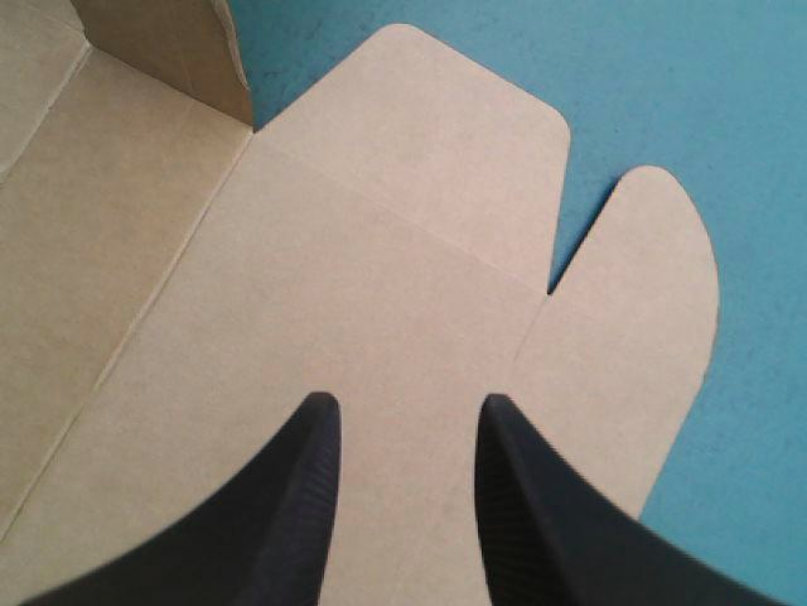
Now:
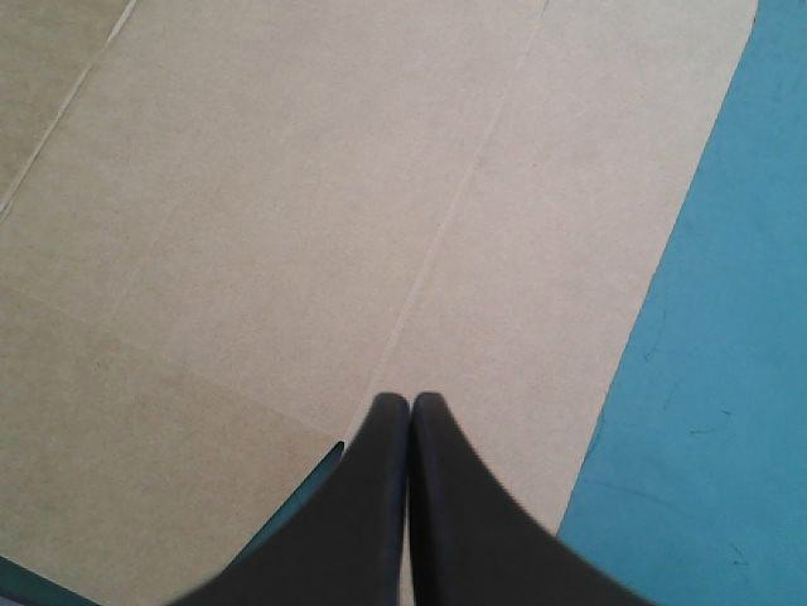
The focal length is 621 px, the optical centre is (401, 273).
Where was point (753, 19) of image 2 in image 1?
[704, 373]
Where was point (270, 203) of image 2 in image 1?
hidden
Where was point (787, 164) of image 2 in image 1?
[721, 518]
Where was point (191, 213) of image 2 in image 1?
hidden
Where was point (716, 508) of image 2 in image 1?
out of view
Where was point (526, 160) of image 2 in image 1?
hidden
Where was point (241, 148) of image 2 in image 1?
hidden
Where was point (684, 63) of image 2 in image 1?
[639, 416]
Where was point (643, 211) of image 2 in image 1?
hidden
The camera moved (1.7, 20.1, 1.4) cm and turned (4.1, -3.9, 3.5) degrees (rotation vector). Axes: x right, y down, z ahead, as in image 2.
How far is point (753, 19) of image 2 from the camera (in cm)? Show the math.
Match in image 1: (704, 373)
Lens distortion: small
With the camera's turn undone = (704, 373) rotated by (-4.1, 3.9, -3.5) degrees = (770, 403)
Disparity in y = 403 - 19 = 384 px
Pixels from centre = 403 - 273 = 130 px
Depth = (focal length * move down - pixels from centre * move ahead) / disparity = (621 * 20.1 - 130 * 1.4) / 384 = (12482.1 - 182) / 384 = 12300.1 / 384 = 32.0 cm
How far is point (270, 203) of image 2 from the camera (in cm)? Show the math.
Match in image 1: hidden, so can't triangulate
Depth by eye ≈ 29.6 cm
